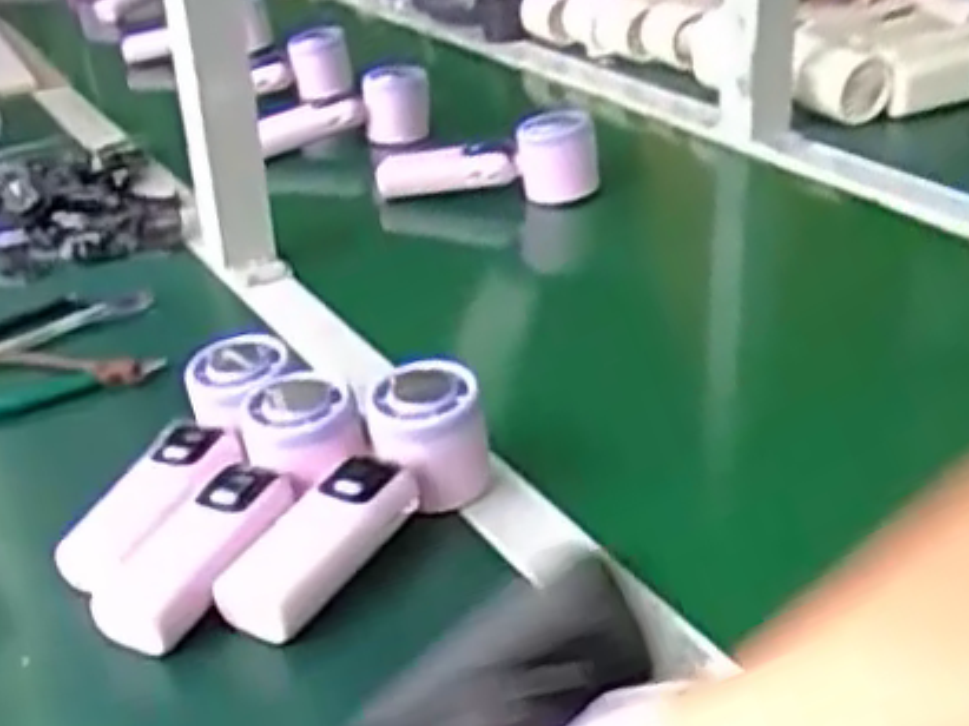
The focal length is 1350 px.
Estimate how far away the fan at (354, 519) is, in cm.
62.1
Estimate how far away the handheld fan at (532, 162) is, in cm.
103.1
